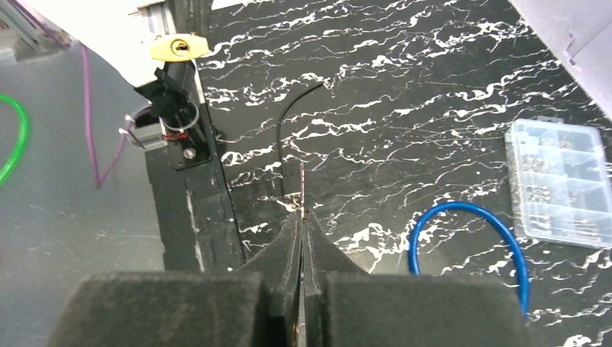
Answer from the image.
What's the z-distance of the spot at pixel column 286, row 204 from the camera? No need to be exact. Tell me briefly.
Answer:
The depth is 51 centimeters.
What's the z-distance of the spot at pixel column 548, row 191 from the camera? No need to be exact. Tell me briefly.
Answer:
The depth is 48 centimeters.
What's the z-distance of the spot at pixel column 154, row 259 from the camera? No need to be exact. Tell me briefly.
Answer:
The depth is 48 centimeters.
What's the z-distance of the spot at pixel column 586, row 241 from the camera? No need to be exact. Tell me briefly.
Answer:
The depth is 45 centimeters.
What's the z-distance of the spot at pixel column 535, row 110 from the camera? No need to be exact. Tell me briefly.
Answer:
The depth is 58 centimeters.
